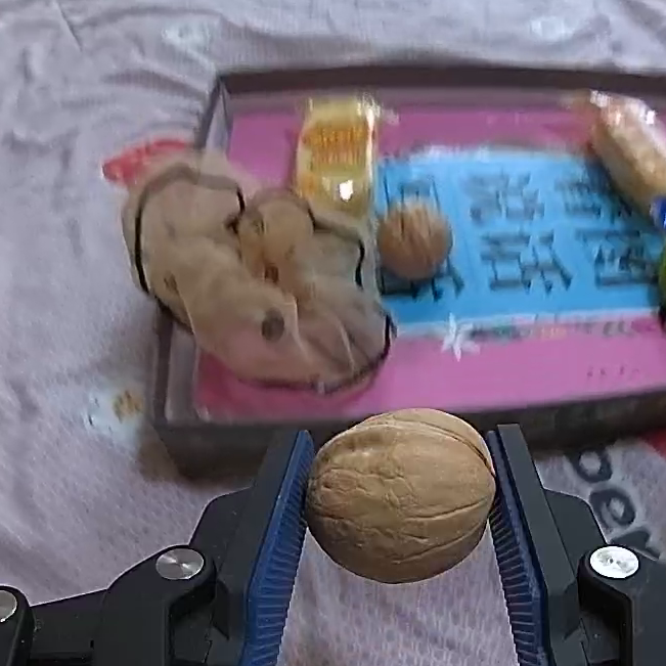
- Suppose something hits the beige scrunchie on the side opposite the walnut. Does the beige scrunchie move left or right in the image?
= right
- Would pulling the walnut toward the beige scrunchie mean dragging it to the left in the image?
= yes
- Going from the bottom of the image toward the top, which do you get to later: the beige scrunchie or the walnut?
= the beige scrunchie
- Trimming the image upward from its lower edge, which of the walnut or the beige scrunchie is the first to be trimmed off?
= the walnut
- Which of the beige scrunchie or the walnut would a ball rolled straight from the camera at constant speed take longer to hit, if aimed at each in turn?
= the beige scrunchie
